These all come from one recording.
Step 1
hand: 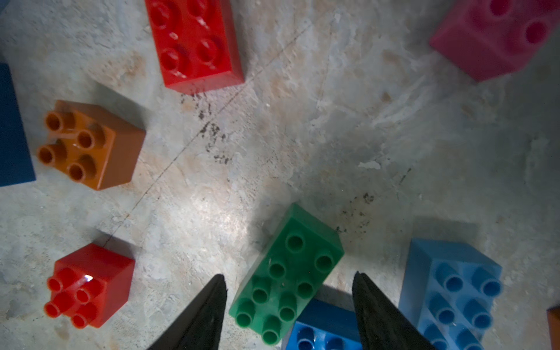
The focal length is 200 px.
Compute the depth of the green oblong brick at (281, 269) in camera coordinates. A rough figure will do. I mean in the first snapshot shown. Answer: Approximately 10cm.
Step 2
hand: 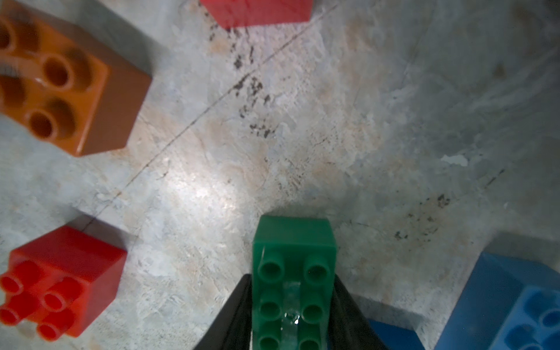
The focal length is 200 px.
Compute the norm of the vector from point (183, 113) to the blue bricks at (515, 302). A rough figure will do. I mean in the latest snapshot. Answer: Approximately 15cm.
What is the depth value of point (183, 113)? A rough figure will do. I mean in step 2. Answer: Approximately 8cm.
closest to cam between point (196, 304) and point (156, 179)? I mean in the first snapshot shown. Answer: Point (196, 304).
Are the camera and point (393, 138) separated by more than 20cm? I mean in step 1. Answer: No.
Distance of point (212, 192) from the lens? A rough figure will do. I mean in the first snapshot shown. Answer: Approximately 11cm.
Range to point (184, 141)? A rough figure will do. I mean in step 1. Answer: Approximately 11cm.
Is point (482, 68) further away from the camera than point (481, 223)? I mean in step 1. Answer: No.
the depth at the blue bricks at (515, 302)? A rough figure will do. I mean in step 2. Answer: Approximately 8cm.
